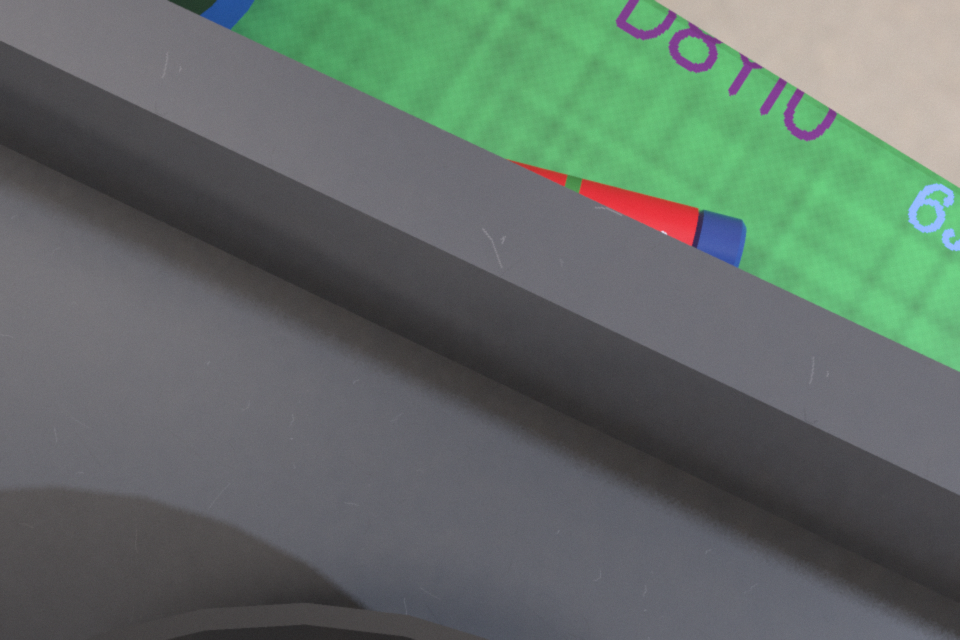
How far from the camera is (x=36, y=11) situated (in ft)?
0.452

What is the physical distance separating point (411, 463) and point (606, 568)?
1.56 inches

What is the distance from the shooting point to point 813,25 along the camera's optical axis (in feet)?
3.981

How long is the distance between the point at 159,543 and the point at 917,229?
5.94 inches

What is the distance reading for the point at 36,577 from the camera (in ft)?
0.806

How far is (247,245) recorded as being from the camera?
0.728ft

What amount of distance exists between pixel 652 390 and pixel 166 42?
0.068 meters

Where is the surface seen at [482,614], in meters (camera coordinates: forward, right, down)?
(0.245, 0.000, 0.052)

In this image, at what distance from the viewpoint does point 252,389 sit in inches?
9.85

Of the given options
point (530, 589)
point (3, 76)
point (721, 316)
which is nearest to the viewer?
point (721, 316)

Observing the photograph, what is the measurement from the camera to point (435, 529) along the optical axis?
247 millimetres

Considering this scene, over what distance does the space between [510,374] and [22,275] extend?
95 mm

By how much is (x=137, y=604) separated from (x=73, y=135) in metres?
0.096

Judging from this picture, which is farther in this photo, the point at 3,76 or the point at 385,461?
the point at 385,461

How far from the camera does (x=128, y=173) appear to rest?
0.201 m

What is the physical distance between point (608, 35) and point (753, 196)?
41mm

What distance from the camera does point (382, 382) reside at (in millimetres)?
250

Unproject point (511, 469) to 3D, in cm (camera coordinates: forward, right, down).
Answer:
(24.8, 0.6, 2.7)

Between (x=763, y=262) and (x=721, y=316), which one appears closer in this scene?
(x=721, y=316)

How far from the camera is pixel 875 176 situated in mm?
258

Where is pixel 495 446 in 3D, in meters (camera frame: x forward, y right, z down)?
(0.249, 0.003, 0.023)

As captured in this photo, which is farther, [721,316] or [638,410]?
[638,410]

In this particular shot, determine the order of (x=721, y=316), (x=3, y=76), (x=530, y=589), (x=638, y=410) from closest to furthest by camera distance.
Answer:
(x=721, y=316) → (x=3, y=76) → (x=638, y=410) → (x=530, y=589)
